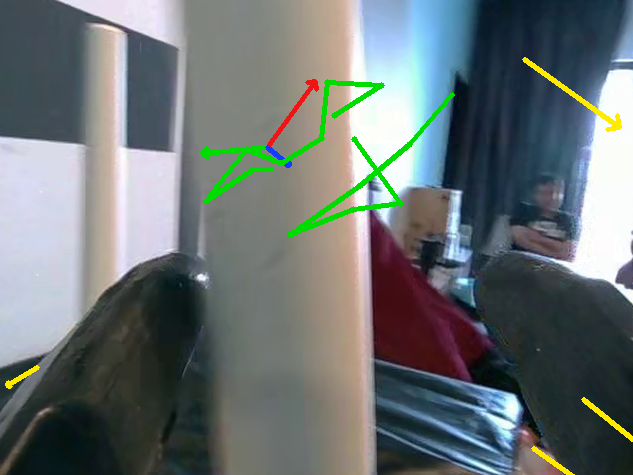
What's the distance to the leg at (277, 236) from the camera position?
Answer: 2.9in
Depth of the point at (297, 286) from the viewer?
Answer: 2.9in
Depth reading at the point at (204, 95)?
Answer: 2.8in
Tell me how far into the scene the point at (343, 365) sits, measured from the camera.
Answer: 3.1in
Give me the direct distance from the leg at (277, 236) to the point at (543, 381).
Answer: 2.0in
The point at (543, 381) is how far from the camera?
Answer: 3.1in
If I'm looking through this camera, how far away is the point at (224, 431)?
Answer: 3.1in
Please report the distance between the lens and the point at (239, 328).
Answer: 3.0in
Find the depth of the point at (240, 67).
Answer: 2.8in
